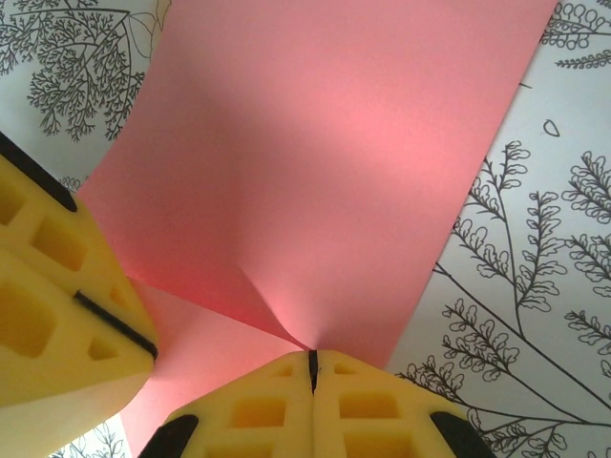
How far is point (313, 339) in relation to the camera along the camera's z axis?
0.096 metres

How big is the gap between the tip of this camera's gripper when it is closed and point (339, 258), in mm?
29

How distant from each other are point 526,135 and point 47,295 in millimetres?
100

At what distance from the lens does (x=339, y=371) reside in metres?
0.081

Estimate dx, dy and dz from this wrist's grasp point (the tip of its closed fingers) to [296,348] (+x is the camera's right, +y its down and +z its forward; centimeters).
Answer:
(-0.4, -0.5, 0.3)

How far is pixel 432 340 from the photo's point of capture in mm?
88

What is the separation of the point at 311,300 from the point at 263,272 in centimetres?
1.5

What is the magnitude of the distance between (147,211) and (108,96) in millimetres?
40

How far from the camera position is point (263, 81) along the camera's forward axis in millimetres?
101

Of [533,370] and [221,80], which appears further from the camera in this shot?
[221,80]

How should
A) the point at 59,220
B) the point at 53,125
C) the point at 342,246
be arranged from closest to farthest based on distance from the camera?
1. the point at 59,220
2. the point at 342,246
3. the point at 53,125

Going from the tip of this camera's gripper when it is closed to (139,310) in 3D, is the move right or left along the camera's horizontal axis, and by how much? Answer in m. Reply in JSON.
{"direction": "left", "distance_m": 0.038}

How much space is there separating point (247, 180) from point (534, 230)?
0.071 meters

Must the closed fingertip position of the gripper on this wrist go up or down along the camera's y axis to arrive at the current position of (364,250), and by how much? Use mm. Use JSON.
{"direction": "up", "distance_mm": 30}

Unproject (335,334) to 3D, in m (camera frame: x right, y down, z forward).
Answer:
(0.007, 0.027, 0.094)

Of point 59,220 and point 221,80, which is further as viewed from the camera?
point 221,80

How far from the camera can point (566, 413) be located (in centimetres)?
8.0

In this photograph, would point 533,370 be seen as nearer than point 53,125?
Yes

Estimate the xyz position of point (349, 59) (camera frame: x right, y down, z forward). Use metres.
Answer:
(0.011, -0.043, 0.095)

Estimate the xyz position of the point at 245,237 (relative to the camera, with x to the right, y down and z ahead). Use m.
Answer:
(-0.017, 0.002, 0.102)

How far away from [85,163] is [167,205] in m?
0.035

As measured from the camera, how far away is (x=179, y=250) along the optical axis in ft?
0.349

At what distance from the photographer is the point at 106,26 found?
0.117m

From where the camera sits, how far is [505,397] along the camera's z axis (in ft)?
0.274

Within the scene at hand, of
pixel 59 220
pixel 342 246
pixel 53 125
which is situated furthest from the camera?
pixel 53 125

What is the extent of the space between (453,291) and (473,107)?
0.142 feet

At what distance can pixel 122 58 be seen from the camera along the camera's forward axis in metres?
0.115
